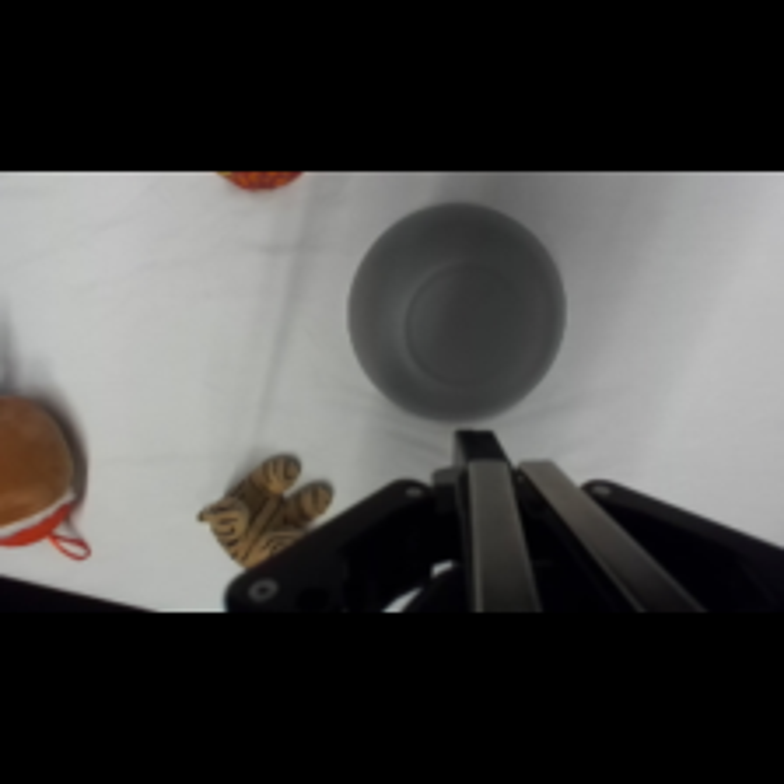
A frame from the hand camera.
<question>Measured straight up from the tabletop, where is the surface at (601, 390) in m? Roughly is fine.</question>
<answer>0.00</answer>
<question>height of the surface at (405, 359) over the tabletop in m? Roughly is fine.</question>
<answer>0.06</answer>
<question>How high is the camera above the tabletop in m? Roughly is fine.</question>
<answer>0.35</answer>
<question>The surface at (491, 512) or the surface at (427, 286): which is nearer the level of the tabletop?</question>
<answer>surface at (427, 286)</answer>
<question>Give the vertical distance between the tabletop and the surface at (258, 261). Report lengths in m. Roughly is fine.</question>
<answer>0.00</answer>
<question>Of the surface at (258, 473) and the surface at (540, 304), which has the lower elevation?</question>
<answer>surface at (258, 473)</answer>
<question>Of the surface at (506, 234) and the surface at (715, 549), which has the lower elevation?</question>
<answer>surface at (506, 234)</answer>
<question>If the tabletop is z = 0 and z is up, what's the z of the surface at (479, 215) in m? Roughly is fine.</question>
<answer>0.04</answer>
